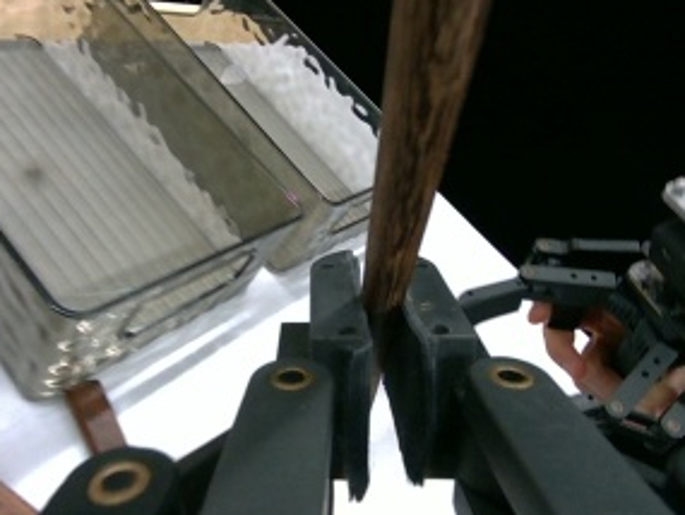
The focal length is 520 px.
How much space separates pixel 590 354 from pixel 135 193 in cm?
29.2

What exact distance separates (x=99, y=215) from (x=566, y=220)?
1001 mm

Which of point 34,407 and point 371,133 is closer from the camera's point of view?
point 34,407

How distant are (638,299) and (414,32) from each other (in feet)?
0.85

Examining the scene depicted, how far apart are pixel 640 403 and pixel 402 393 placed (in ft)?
0.65

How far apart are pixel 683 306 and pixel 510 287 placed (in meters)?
0.08

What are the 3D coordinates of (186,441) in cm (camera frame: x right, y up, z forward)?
(-7.9, -9.2, 25.9)

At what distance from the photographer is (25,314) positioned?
0.20 m

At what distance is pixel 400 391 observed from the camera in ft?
0.30

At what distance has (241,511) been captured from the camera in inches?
1.96

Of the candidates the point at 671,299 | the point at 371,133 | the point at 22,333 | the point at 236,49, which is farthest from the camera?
the point at 236,49

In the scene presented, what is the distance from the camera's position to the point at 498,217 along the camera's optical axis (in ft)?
3.85

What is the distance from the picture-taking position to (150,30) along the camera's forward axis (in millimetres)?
353

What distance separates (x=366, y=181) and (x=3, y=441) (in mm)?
339

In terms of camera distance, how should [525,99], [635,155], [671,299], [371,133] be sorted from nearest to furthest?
[671,299], [371,133], [635,155], [525,99]

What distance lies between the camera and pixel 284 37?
48.3 centimetres

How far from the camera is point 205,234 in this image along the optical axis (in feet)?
1.15

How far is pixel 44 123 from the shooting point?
0.33 m

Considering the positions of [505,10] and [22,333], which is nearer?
[22,333]

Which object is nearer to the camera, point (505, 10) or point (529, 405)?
point (529, 405)

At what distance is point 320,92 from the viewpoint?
0.48m

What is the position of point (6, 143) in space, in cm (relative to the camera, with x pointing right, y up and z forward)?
(-20.5, 6.9, 30.9)

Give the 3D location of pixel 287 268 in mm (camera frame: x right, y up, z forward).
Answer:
(-40, -8, 371)
